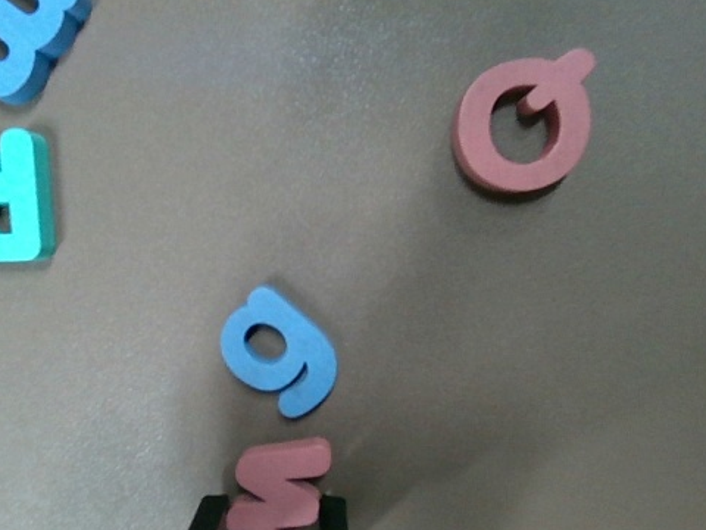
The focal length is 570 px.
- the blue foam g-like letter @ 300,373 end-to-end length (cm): 3.2
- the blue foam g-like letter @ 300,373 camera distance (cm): 15.4
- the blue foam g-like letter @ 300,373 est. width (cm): 2.3
